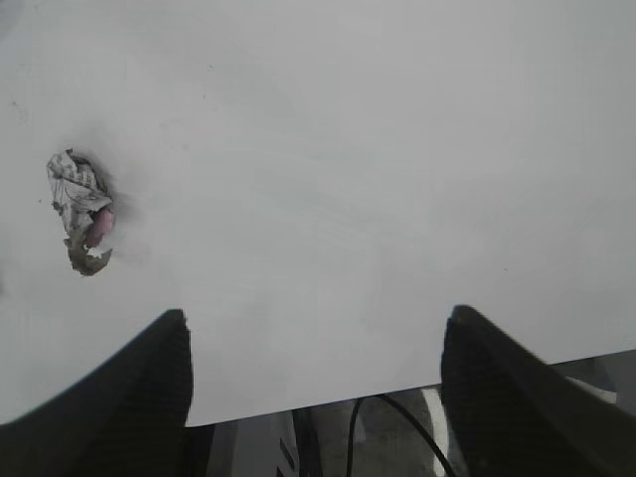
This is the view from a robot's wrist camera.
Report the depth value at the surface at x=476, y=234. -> ~312 millimetres
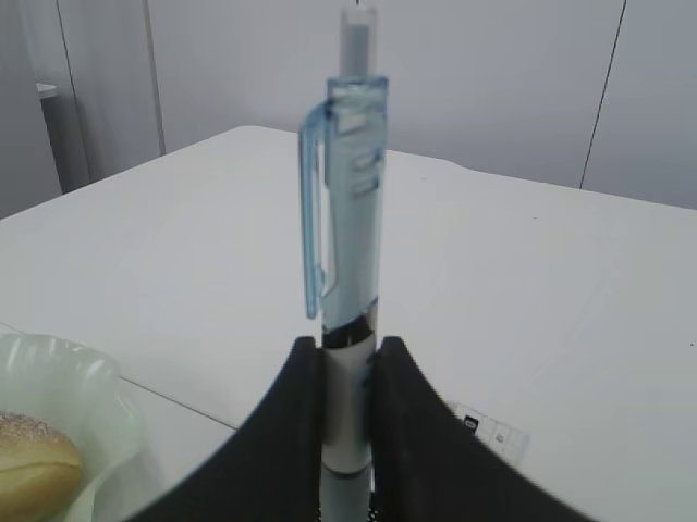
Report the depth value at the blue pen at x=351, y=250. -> ~101 millimetres
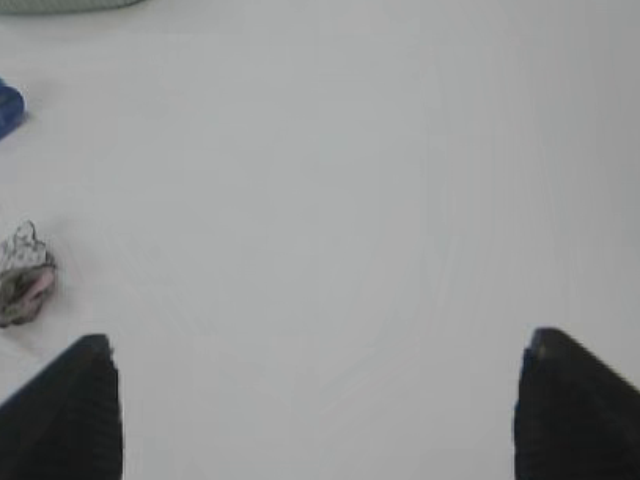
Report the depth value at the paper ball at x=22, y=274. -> ~366 millimetres
